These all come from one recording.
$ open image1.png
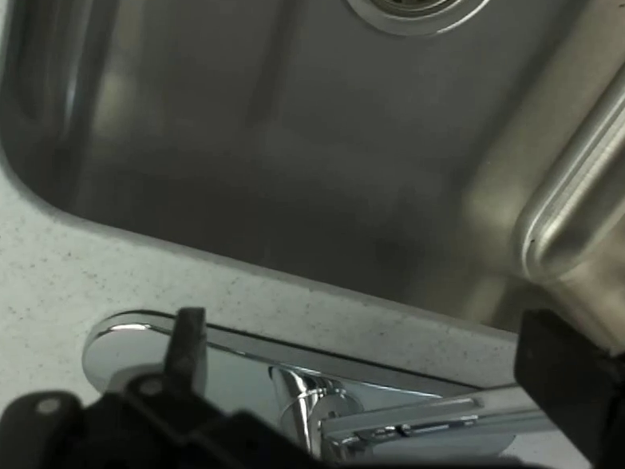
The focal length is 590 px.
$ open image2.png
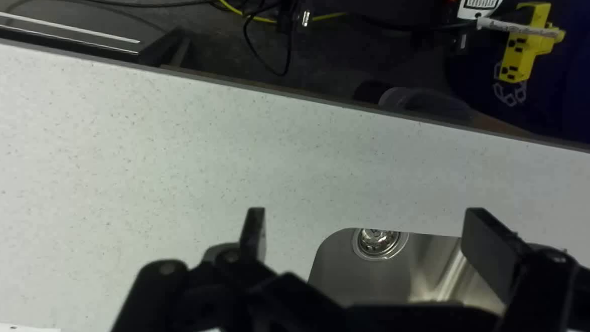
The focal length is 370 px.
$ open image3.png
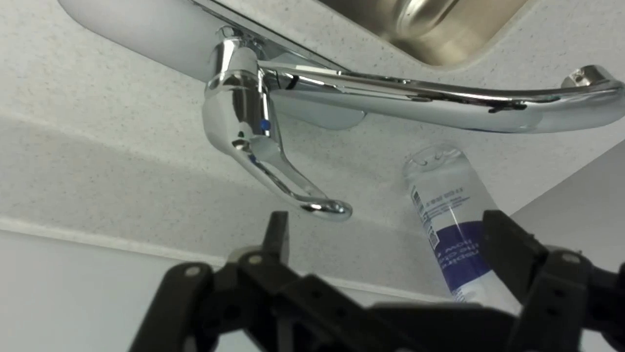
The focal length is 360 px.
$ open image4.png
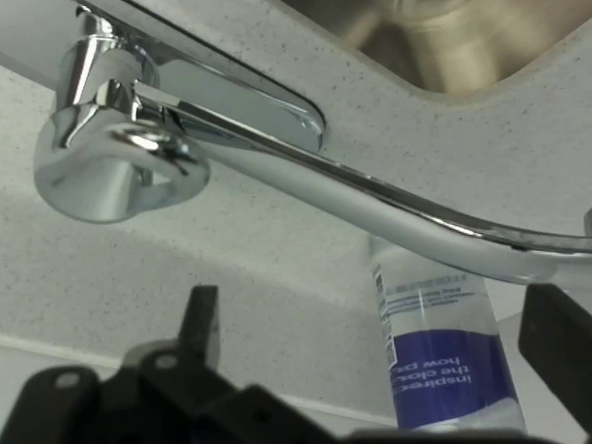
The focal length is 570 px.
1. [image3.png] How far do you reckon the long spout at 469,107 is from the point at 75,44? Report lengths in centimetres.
It comes to 27.9 centimeters.
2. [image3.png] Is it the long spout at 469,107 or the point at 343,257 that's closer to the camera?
The long spout at 469,107, I think.
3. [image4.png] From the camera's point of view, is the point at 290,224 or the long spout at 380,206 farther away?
The point at 290,224 is more distant.
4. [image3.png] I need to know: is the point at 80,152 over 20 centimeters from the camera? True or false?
true
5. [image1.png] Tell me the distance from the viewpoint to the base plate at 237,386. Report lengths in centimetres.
About 30.2 centimeters from the camera.
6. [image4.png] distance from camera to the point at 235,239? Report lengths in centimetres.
42.5 centimeters or so.
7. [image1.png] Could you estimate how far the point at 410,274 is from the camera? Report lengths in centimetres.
That's 45.7 centimeters.
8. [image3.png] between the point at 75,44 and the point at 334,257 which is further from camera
The more distant is the point at 334,257.
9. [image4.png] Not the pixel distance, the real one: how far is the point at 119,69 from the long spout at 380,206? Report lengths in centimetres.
Estimated: 13.6 centimeters.
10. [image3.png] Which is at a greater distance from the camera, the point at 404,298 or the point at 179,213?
The point at 404,298 is the farther one.
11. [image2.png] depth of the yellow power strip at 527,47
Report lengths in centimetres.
52.7 centimeters, roughly.
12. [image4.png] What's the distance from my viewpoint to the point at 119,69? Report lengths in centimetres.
25.5 centimeters from the camera.
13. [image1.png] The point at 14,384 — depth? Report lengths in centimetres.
It's 28.9 centimeters away.
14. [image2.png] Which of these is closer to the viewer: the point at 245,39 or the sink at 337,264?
It looks like the sink at 337,264 is nearer.
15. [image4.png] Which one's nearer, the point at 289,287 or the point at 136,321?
The point at 136,321 is closest.
